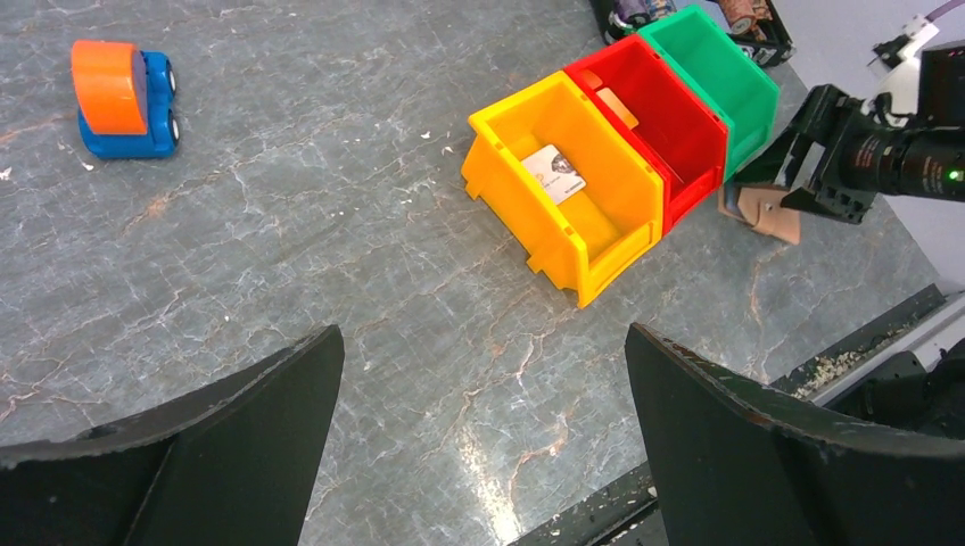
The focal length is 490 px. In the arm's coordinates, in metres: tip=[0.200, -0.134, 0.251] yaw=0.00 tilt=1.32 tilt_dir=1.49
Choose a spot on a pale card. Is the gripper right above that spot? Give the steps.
Pale card: at (554, 173)
Spot straight below the gripper: (391, 432)
Offset right in the image ≈ 0.136 m
Offset up in the image ≈ 0.243 m
Image right, in the arm's axes = (cos(yaw), sin(yaw)) = (cos(0.00), sin(0.00)) = (1.000, 0.000)
Image up, in the arm's axes = (-sin(yaw), cos(yaw)) = (0.000, 1.000)
Move = offset right * image right + offset up * image up = 0.136 * (1.000, 0.000) + 0.243 * (0.000, 1.000) = (0.136, 0.243) m
Target = tip + move = (0.200, -0.134) + (0.136, 0.243) = (0.336, 0.109) m
Length of the move = sqrt(0.136^2 + 0.243^2) = 0.278 m
Lined up (within 0.02 m)? 0.278 >= 0.02, so no
